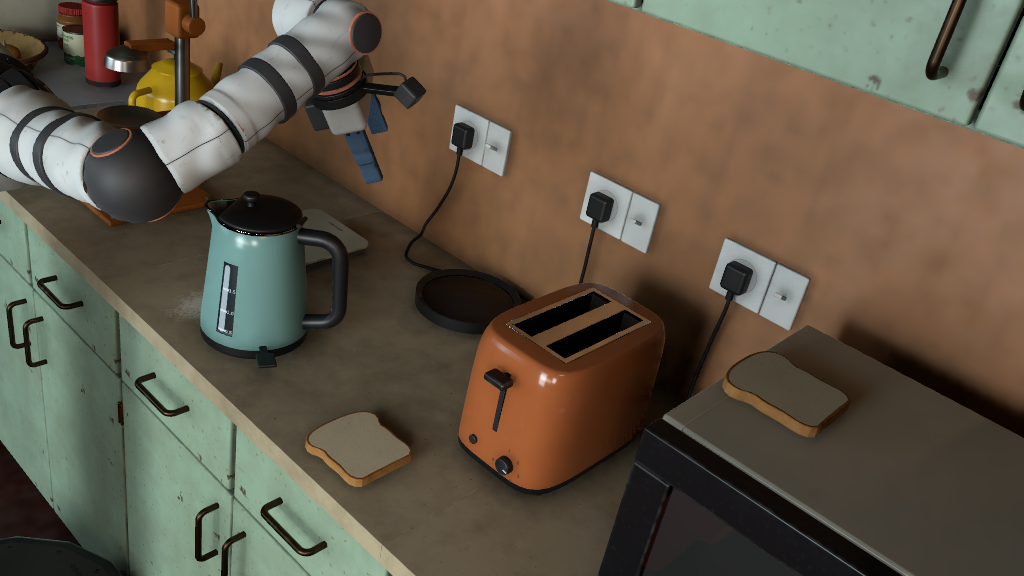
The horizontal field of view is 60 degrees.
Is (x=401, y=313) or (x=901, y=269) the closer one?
(x=901, y=269)

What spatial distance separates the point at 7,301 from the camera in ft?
5.982

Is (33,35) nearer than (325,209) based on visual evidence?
No

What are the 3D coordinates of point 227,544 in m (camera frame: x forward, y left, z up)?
(1.313, 0.418, -0.377)

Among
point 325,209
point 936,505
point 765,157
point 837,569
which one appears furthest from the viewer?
point 325,209

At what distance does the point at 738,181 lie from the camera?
4.084 feet

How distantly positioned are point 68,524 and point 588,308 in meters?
1.342

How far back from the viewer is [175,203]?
2.765ft

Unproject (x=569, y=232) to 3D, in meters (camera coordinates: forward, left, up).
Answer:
(1.479, -0.095, 0.092)

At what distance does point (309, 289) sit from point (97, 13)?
1002 millimetres

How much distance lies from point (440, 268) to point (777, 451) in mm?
878

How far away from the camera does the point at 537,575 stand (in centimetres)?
103.6

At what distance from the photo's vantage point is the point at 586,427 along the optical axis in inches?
44.67

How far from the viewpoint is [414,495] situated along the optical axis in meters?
1.114

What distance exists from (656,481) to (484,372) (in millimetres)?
319

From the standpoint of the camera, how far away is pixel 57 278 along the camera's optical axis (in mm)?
1590

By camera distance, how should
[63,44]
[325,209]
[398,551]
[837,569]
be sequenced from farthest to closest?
[63,44] > [325,209] > [398,551] > [837,569]

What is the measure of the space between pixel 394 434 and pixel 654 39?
0.663 meters

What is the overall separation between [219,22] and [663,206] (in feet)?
4.019

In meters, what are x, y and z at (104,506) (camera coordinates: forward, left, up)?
(1.738, 0.791, -0.424)

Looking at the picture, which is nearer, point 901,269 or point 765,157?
point 901,269

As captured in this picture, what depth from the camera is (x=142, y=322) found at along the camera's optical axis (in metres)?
1.334

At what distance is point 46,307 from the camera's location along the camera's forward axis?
1.674 meters
